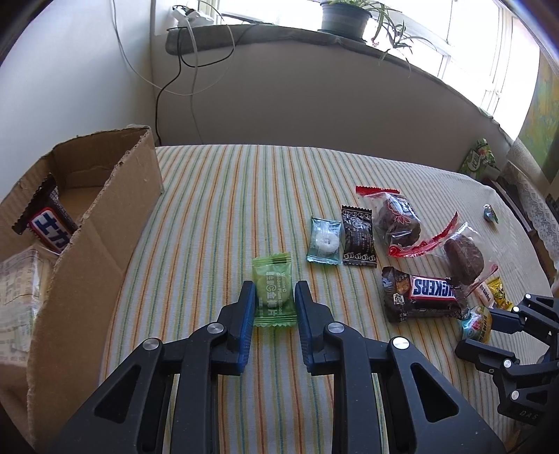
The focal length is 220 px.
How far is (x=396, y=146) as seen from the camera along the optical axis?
23.31 inches

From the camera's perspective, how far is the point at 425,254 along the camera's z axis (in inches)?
6.42

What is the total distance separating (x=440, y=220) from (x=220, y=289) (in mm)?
243

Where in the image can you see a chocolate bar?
(47,223)

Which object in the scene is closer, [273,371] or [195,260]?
[273,371]

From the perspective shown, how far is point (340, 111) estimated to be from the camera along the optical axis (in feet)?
1.66

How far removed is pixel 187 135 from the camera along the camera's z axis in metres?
0.50

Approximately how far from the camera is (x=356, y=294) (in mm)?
133

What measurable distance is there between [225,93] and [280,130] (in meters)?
0.18

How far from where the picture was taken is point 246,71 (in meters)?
0.41

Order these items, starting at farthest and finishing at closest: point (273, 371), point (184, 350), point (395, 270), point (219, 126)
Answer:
point (219, 126) > point (395, 270) > point (273, 371) > point (184, 350)

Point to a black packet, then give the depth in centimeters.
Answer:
[357, 235], 15.5 centimeters

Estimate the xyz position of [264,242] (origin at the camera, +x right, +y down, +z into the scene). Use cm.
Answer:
(-0.8, 0.7, 15.3)

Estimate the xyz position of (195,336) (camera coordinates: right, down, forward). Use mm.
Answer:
(-31, 41, 73)

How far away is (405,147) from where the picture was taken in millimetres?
596

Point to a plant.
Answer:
[344, 17]

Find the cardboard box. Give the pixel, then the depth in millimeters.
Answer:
(91, 244), 79 millimeters

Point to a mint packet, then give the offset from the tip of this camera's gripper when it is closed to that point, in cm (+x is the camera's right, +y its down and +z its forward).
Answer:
[324,240], offset (3.6, -2.9, 2.2)

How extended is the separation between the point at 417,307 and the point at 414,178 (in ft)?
0.67

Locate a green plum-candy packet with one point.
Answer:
[273, 290]

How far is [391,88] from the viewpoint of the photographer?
448 mm

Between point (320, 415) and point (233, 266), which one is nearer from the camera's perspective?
point (320, 415)

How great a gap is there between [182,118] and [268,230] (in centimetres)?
48.4
